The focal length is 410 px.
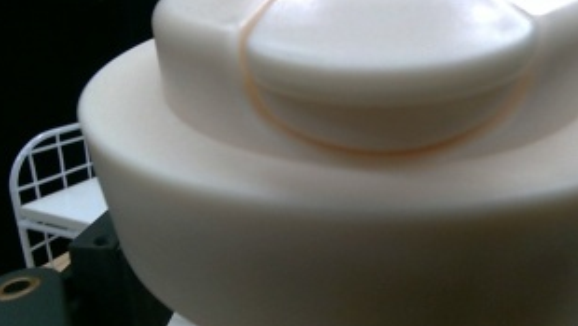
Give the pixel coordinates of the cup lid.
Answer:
(386, 123)

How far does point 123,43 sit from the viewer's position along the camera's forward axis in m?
1.42

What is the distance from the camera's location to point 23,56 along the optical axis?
1.21 m

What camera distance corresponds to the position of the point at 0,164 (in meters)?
1.21

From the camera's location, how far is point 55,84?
4.323 ft

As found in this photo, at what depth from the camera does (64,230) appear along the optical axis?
1.041ft

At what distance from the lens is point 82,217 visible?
310mm
